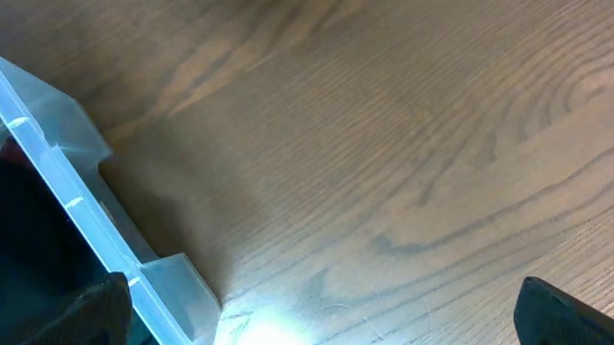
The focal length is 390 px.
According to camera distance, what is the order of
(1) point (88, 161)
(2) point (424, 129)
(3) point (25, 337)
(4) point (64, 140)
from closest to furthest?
(3) point (25, 337) < (4) point (64, 140) < (1) point (88, 161) < (2) point (424, 129)

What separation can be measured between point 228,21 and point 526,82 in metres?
0.279

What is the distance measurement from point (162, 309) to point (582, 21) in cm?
42.8

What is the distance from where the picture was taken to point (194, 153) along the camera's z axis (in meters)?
0.342

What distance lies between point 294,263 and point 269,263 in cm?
2.2

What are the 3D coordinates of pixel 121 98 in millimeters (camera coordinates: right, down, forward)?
(-159, -64, 340)

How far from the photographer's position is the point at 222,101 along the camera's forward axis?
343mm

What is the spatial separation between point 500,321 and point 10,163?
1.328 ft

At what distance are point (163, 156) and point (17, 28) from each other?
165mm

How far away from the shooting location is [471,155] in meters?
0.350

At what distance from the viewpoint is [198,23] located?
13.56 inches

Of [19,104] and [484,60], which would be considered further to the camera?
[484,60]

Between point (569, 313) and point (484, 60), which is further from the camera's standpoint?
point (484, 60)

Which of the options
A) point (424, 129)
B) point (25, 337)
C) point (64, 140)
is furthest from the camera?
point (424, 129)

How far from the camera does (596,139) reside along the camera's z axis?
35.5 centimetres

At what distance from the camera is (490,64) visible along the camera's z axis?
0.353 m

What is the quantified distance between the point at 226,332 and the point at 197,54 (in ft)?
0.791

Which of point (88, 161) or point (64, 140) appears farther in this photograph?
point (88, 161)

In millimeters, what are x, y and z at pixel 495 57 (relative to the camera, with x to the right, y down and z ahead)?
(175, -107, 353)

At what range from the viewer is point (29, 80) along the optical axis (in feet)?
0.850

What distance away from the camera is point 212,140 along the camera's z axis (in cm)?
34.2

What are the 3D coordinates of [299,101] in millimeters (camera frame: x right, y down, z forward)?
(-6, -62, 346)

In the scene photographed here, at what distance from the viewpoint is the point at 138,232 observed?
0.337m
